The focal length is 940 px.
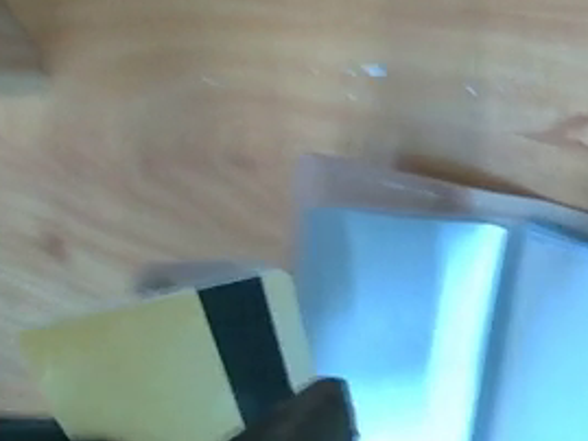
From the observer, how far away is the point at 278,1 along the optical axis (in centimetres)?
34.1

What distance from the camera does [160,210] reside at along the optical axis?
1.303 feet

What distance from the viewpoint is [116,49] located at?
405 mm

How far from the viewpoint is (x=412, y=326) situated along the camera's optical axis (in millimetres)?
292

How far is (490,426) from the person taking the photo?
0.914ft

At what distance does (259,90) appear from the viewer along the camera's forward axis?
351 millimetres

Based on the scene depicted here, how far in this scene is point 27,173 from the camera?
1.506 feet

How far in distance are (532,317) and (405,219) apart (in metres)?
0.053

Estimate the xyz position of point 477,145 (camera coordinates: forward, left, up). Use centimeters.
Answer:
(28.6, -5.7, 2.3)

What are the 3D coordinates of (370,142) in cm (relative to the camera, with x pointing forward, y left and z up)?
(31.7, -2.6, 2.6)

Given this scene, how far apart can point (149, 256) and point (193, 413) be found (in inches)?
7.68

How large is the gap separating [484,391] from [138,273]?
179 millimetres

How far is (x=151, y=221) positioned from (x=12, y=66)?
0.297ft

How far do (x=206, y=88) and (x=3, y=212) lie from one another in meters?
0.151

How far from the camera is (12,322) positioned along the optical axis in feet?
1.585

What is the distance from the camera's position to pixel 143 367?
211 mm

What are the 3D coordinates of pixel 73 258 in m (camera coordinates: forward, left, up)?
(0.442, 0.091, -0.018)

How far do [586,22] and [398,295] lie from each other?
101 mm
